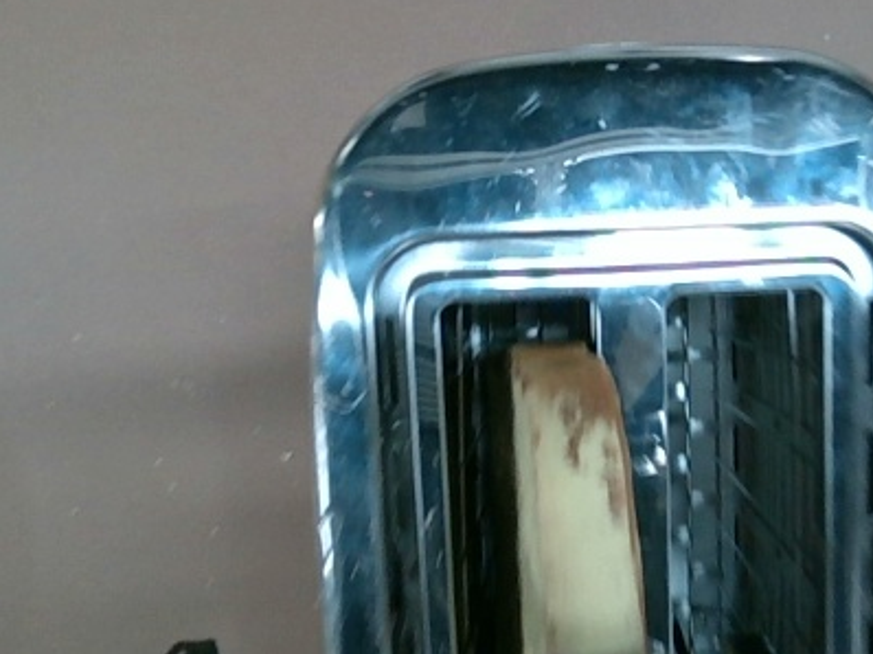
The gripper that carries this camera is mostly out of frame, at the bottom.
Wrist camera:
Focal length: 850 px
From the current fingertip position, the toast at (584, 606) is reached by moving 21 mm right, 13 mm up and 9 mm back.
